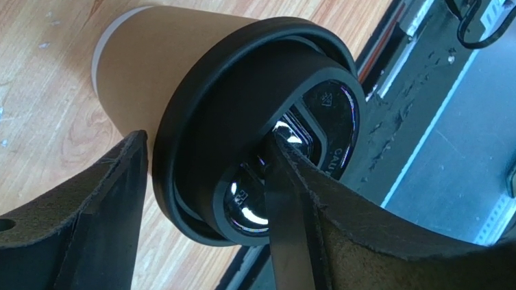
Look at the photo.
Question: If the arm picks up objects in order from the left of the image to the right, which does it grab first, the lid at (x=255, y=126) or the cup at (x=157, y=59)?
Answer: The cup

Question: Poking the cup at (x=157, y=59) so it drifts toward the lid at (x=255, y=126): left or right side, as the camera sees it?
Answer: Left

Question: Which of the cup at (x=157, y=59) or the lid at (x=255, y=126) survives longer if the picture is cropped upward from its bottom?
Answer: The cup

